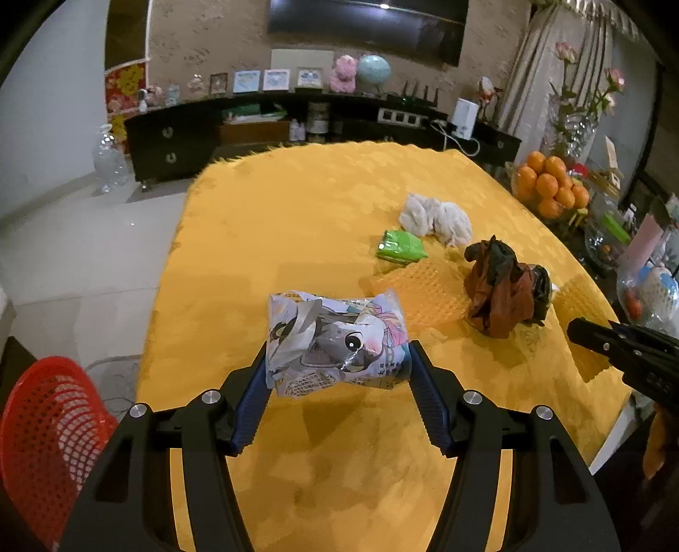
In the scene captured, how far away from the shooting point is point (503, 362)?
0.617 feet

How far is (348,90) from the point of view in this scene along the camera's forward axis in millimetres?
1057

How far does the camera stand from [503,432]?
0.200ft

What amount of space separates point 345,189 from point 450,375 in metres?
0.32

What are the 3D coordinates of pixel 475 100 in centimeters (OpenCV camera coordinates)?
(96.5, -130.5, 136.5)

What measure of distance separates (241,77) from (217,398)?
54.45 inches

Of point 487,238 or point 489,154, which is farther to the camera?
point 489,154

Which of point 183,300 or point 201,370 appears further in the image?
point 183,300

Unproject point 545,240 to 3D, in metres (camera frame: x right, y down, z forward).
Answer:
(0.363, -0.075, 0.356)

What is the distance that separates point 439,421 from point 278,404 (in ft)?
0.36

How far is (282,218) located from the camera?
29.0 cm

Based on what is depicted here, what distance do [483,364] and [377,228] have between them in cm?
18.7

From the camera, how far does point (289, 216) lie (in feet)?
0.97

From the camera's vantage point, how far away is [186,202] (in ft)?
0.99

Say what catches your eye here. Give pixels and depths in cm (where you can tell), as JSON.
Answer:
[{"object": "yellow tablecloth", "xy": [297, 221], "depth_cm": 28.9}, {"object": "red mesh basket", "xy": [47, 429]}, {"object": "dark sideboard", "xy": [212, 132], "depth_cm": 100.1}, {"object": "green wrapper", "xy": [401, 249], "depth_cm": 24.4}, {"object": "crumpled printed snack wrapper", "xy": [338, 346], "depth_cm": 10.0}]

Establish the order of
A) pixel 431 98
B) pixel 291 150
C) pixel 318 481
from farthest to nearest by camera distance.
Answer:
pixel 431 98
pixel 291 150
pixel 318 481

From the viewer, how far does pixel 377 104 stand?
1.08 metres

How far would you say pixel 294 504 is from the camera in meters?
0.11
